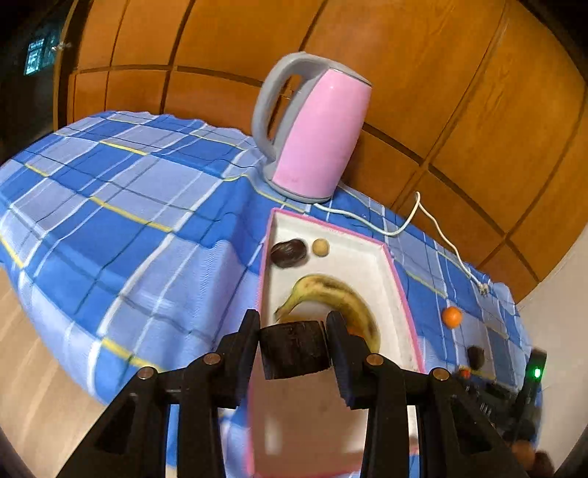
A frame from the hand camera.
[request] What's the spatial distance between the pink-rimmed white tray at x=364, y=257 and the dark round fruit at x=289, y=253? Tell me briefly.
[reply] Best guess: 6.1 inches.
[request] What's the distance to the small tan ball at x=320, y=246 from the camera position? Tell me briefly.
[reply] Somewhere near 11.7 inches.
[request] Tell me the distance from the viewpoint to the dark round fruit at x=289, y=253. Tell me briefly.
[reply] The camera is 9.6 inches from the dark round fruit at x=289, y=253.
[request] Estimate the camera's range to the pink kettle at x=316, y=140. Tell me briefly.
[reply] It's roughly 12.3 inches from the lens.
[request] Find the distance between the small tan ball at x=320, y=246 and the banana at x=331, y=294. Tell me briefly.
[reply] The distance is about 3.1 inches.
